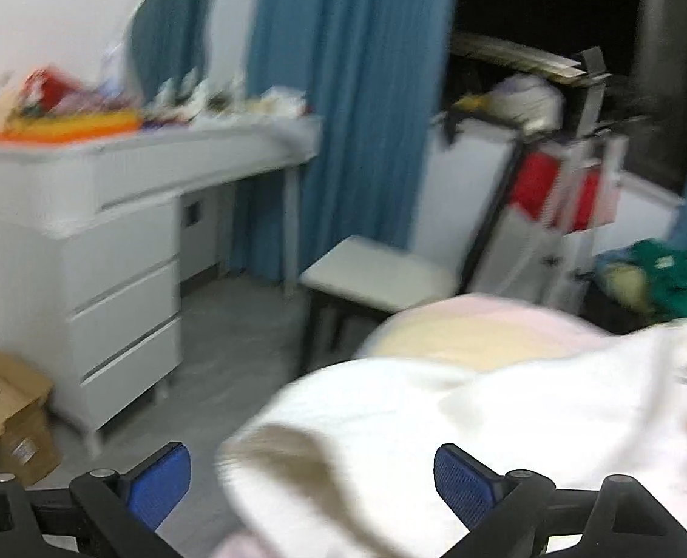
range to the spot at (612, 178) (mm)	1075
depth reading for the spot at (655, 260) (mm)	1324
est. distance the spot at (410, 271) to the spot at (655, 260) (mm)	894
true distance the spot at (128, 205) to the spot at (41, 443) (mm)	666
